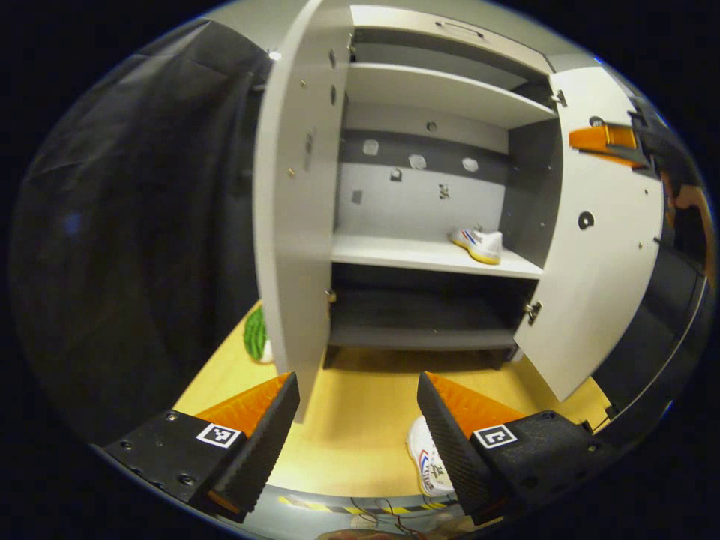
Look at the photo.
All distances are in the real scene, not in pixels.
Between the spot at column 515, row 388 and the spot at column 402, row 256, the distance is 0.477 m.
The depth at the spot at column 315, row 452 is 0.298 m.
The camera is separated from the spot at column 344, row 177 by 0.614 m.
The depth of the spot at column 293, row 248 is 0.225 m.
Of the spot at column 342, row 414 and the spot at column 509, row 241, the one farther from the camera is the spot at column 509, row 241.
